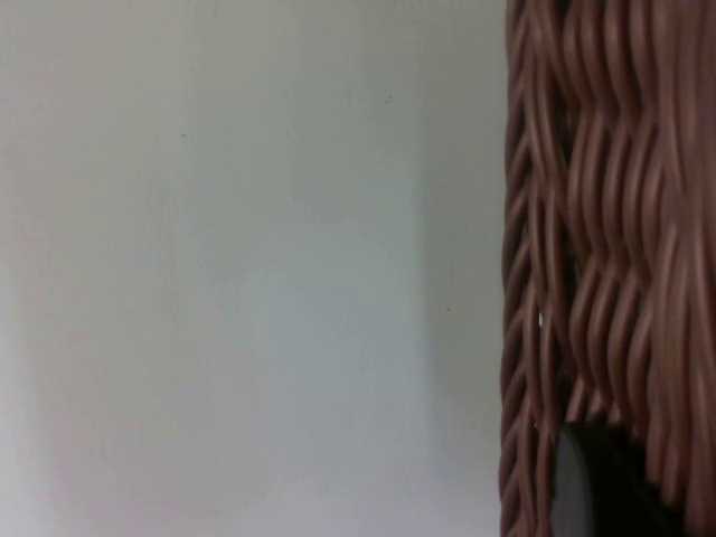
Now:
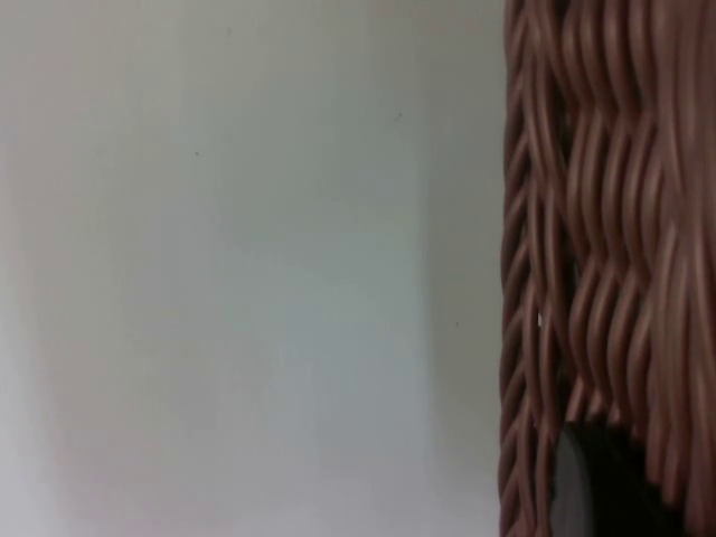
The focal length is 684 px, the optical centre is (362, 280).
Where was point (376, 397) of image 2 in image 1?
[366, 384]
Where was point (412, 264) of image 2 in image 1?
[402, 250]
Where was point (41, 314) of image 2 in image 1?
[26, 301]
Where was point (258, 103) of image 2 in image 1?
[246, 86]
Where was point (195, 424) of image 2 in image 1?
[183, 411]
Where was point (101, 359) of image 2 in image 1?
[87, 346]
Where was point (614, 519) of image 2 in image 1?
on the gripper
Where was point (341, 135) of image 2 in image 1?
[330, 120]
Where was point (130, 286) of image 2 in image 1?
[116, 273]
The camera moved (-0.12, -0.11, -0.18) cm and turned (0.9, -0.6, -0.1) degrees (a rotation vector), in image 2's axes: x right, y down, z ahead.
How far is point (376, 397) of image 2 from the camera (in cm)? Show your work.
In image 1: (366, 384)
Lens distortion: small
Without the rotation = (366, 384) rotated by (-0.9, 0.6, 0.1) degrees = (373, 395)
Disparity in x = 373 − 376 = -3 px, too small to triangulate
Depth ≈ 28.0 cm
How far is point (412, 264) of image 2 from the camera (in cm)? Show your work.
In image 1: (402, 250)
Lens distortion: small
Without the rotation = (402, 250) rotated by (-0.9, 0.6, 0.1) degrees = (409, 261)
Disparity in x = 409 − 412 = -3 px, too small to triangulate
Depth ≈ 27.8 cm
